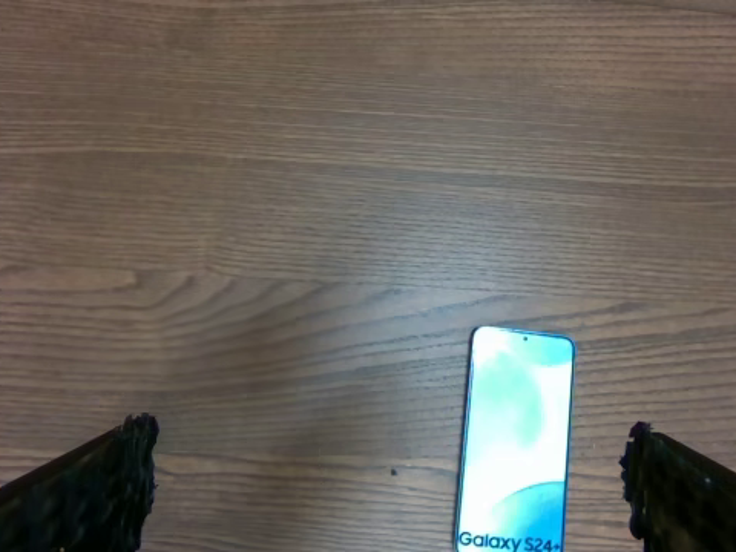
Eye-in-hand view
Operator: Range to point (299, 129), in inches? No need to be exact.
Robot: 15 inches.
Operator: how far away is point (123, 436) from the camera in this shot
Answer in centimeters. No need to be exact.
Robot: Roughly 9 centimeters from the viewpoint.
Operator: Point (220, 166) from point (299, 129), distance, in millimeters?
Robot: Estimated: 65 millimeters.
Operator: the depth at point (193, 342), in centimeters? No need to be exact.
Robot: It's 35 centimeters away.
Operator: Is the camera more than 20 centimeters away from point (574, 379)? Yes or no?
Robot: Yes.
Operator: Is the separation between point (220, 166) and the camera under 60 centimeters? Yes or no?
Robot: Yes.
